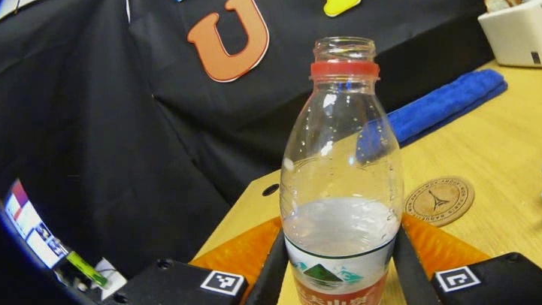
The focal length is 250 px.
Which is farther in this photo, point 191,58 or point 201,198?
point 201,198

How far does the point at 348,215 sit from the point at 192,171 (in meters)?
0.82

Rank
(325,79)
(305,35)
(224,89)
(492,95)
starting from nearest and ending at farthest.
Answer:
(325,79), (492,95), (305,35), (224,89)

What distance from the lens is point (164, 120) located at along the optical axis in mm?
828

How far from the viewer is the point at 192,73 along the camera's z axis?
2.428 feet

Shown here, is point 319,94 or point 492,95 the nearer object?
point 319,94

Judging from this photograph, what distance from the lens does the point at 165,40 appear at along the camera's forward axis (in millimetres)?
740

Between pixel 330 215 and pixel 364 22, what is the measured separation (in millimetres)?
576

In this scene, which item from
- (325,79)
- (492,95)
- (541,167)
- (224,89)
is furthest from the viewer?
(224,89)

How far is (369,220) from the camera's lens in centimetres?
9.5

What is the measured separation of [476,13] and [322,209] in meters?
0.65

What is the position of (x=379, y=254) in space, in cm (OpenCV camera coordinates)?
(4.7, 5.9, 9.8)

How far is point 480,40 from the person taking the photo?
357 mm

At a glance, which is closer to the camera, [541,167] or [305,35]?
[541,167]

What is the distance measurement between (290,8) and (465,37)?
482 millimetres

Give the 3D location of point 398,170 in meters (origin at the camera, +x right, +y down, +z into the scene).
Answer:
(0.058, 0.011, 0.098)

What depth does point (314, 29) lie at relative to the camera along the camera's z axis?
532 millimetres

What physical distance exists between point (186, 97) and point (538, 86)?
976 millimetres

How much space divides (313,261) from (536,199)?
227mm

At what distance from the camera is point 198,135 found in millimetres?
842

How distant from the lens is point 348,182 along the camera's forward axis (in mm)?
93

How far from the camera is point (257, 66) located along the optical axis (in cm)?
63.8

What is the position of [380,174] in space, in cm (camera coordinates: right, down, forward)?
(4.5, 1.2, 9.3)
